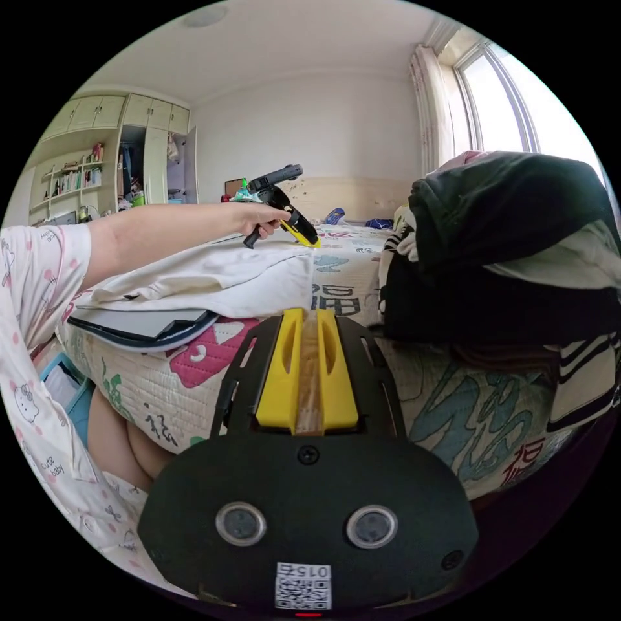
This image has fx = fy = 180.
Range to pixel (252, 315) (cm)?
About 26.3 centimeters.
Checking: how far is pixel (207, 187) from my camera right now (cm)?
About 269.3 centimeters.
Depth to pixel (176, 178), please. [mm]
About 2455 millimeters.
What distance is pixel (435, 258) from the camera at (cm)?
About 12.5 centimeters.
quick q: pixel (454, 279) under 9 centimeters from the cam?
No.
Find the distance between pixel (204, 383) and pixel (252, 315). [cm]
About 11.9 centimeters.
